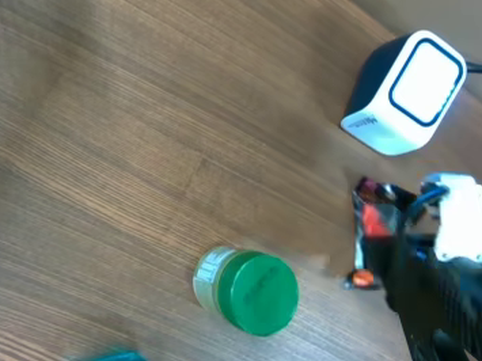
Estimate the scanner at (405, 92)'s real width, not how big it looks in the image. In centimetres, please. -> 10.4 cm
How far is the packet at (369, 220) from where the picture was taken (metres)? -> 0.472 m
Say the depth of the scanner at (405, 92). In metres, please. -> 0.475 m
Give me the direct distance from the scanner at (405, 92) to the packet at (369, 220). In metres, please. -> 0.143 m
